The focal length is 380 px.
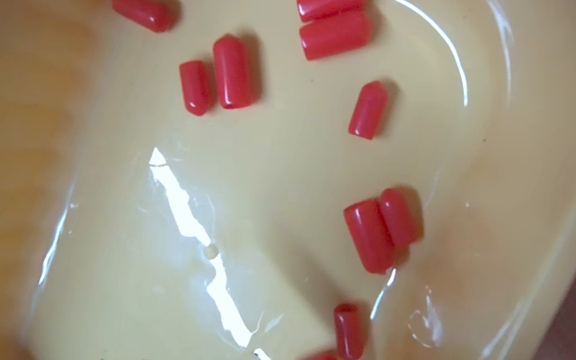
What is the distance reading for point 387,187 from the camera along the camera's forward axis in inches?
5.41

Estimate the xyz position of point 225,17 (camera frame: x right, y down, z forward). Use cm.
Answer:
(-2.3, -5.7, 14.5)

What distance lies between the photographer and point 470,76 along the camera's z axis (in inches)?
4.92

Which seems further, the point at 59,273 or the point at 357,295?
the point at 59,273

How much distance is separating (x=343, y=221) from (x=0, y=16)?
0.130m

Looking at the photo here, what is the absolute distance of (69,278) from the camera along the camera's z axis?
0.564 feet

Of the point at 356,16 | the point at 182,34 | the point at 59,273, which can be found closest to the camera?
the point at 356,16

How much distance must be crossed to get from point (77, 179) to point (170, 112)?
49 mm

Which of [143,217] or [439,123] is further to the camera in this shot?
[143,217]

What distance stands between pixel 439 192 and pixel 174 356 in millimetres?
122

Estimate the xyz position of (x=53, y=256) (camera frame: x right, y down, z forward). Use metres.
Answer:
(-0.099, 0.030, 0.173)

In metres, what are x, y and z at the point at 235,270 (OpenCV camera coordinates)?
(-0.020, 0.033, 0.154)

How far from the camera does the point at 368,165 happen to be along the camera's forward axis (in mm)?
138

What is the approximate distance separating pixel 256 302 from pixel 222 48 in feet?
0.297

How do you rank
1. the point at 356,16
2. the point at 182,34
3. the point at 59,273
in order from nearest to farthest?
1. the point at 356,16
2. the point at 182,34
3. the point at 59,273

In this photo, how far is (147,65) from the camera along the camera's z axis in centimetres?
15.4

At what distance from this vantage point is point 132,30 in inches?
6.06

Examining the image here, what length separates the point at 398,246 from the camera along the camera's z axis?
135 millimetres

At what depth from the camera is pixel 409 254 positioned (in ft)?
0.448

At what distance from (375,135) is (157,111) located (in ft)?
0.280

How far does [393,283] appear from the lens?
5.47 inches

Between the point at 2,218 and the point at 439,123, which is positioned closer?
the point at 439,123
